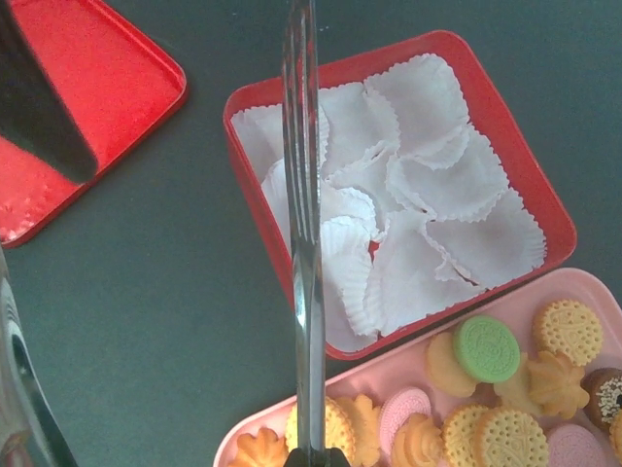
1. At which pixel can you see any cookies, and how far away, in centimetres?
<485, 349>, 27.2 centimetres
